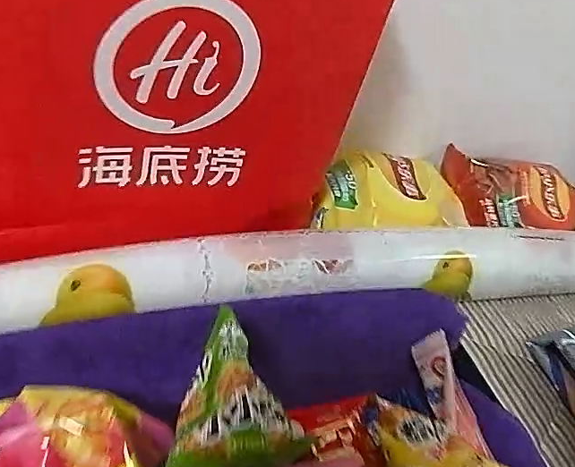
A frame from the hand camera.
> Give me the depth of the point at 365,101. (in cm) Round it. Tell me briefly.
Roughly 48 centimetres.
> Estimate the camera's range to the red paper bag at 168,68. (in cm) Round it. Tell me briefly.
27 centimetres or so.
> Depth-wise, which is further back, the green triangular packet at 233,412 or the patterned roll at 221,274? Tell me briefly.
the patterned roll
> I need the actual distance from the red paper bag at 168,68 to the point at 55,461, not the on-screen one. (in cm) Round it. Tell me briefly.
Looks like 19 centimetres.
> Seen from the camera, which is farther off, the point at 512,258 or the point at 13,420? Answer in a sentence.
The point at 512,258 is the more distant one.
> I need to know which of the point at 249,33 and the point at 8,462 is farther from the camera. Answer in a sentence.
The point at 249,33 lies farther out.
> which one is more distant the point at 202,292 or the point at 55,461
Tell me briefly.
The point at 202,292.
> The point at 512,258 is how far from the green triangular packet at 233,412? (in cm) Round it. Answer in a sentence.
It comes to 29 centimetres.
